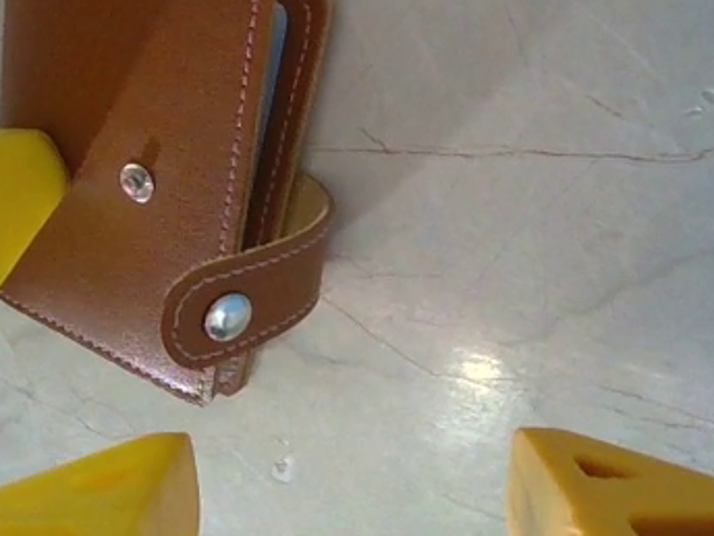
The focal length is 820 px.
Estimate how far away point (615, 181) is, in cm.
15.1
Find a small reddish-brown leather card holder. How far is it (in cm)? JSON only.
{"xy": [165, 57], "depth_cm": 16.5}
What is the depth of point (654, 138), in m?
0.146
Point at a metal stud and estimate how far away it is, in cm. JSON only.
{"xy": [229, 316], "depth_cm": 15.2}
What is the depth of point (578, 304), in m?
0.161
